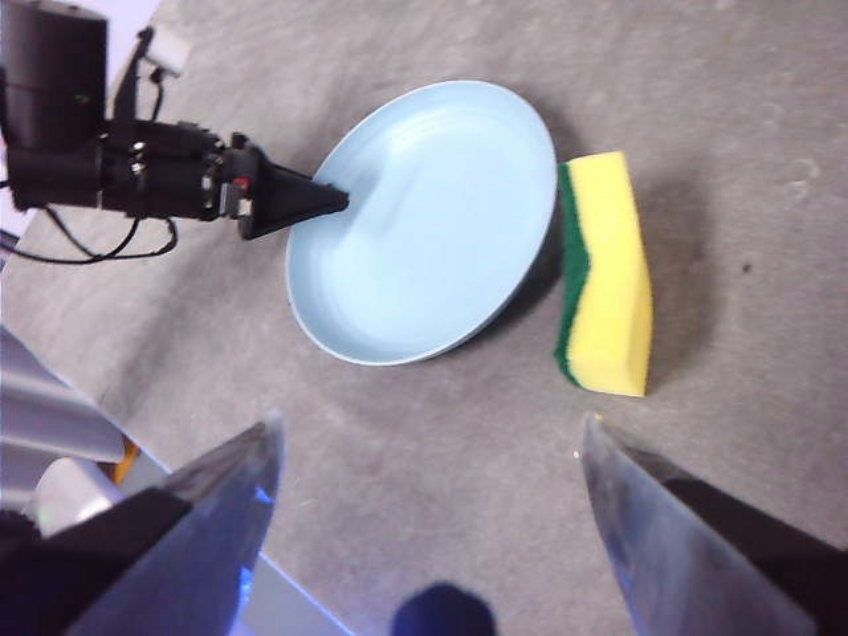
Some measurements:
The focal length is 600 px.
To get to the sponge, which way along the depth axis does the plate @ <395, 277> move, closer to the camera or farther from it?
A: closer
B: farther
A
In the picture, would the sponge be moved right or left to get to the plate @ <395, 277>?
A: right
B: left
B
